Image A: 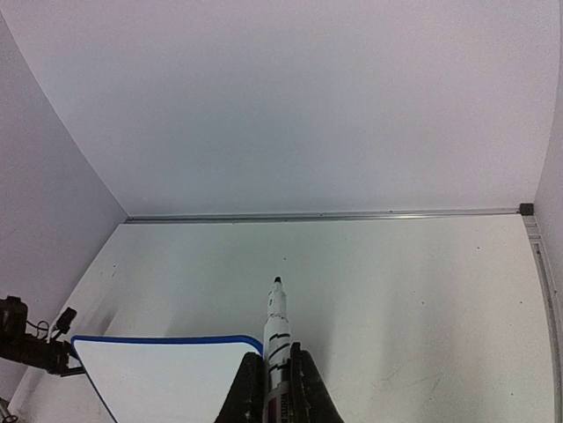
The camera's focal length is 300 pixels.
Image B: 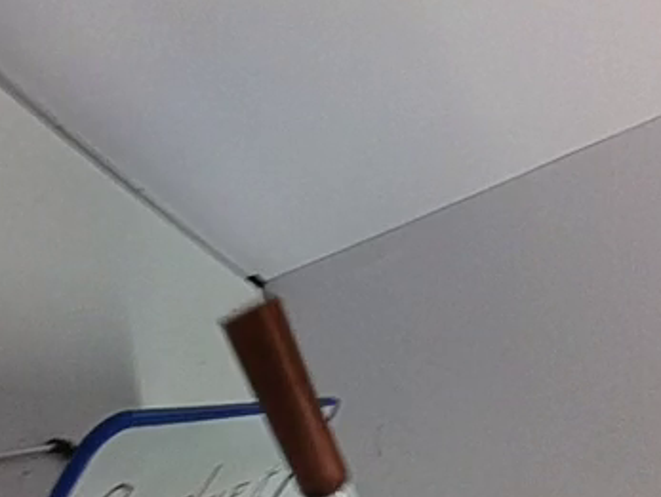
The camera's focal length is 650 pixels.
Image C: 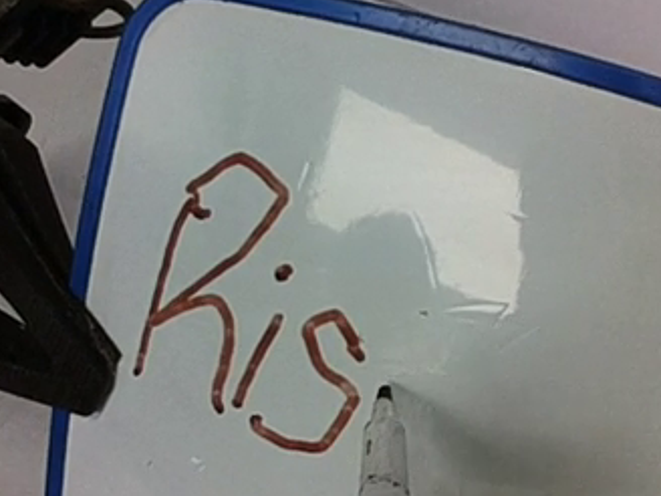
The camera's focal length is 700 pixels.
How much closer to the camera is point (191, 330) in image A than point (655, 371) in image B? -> 22.8 cm
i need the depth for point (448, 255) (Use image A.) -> about 45.6 cm
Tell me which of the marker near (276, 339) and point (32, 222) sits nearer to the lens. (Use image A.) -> the marker near (276, 339)
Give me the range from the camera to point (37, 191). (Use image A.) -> about 67.5 cm
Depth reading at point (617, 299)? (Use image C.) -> about 12.9 cm
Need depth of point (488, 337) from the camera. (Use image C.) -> about 13.9 cm
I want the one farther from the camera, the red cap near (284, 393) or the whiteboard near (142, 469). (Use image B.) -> the whiteboard
